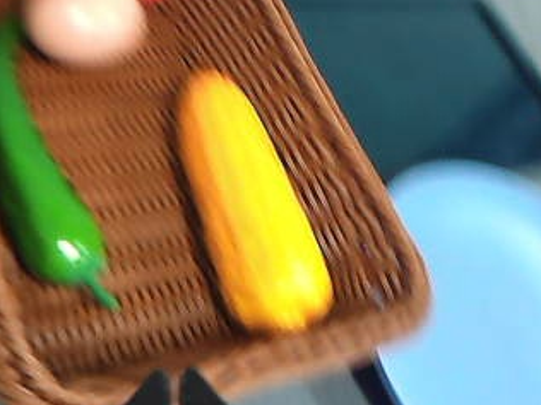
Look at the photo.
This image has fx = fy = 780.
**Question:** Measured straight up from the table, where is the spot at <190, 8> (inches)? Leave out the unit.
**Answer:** 0.9

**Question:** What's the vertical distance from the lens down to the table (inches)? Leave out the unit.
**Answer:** 12.0

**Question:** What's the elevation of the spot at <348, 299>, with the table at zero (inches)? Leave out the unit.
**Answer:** 1.3

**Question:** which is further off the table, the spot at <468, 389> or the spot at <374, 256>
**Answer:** spot at <374, 256>

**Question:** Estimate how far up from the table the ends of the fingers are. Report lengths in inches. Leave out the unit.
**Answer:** 7.7

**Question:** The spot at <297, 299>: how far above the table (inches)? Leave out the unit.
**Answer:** 1.9

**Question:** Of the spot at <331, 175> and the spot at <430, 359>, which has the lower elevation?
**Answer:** spot at <430, 359>

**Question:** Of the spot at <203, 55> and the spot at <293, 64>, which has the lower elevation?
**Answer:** spot at <203, 55>

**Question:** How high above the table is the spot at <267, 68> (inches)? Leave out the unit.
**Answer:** 1.8

